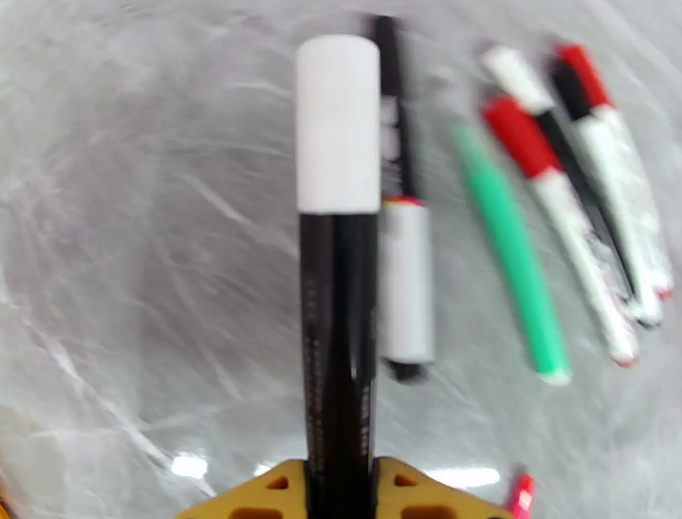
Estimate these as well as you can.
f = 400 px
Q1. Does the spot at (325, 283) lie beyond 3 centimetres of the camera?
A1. yes

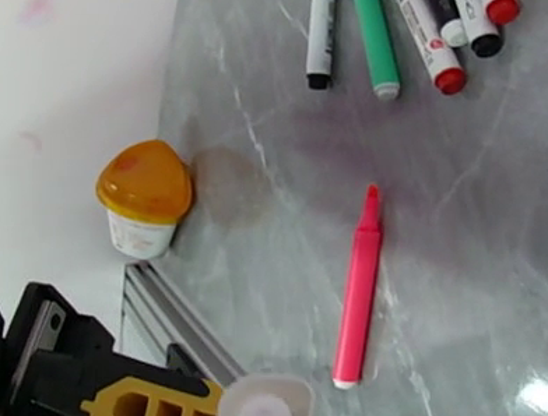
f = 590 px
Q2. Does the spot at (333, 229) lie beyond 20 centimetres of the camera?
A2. yes

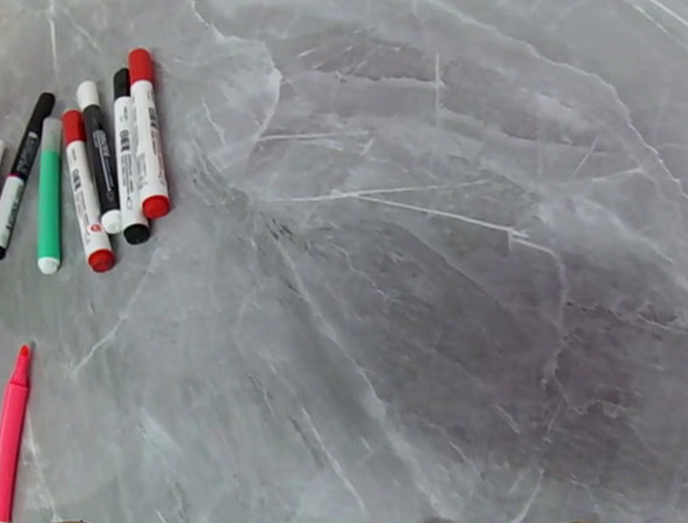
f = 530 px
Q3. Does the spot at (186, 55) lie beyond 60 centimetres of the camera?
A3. no

